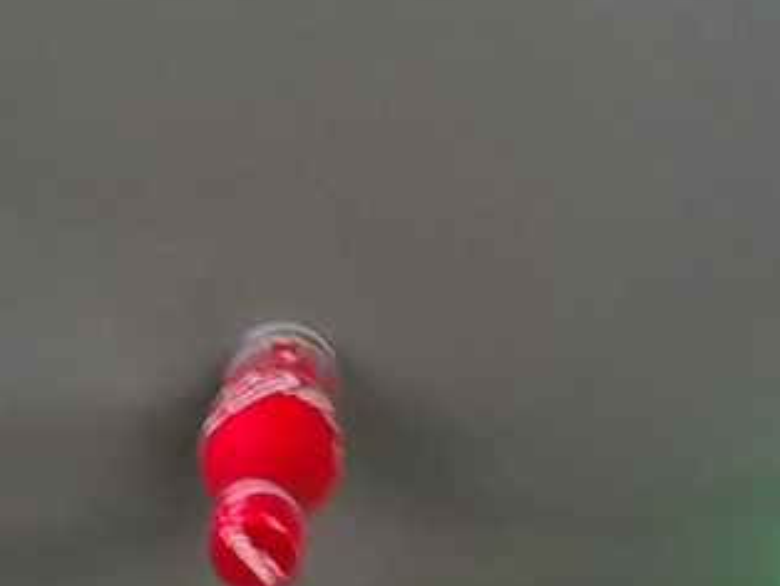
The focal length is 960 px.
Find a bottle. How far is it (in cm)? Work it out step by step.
Position in the image: (269, 435)
Opposite edges: (199, 458), (341, 458)
Size in the image = 341 - 199 = 142 px
True size ~ 5.2 cm
Depth = focal length * true size / size in the image = 960 * 5.2 / 142 = 35.2 cm
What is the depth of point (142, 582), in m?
0.471
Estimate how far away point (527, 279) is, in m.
0.438
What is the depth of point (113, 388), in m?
0.447
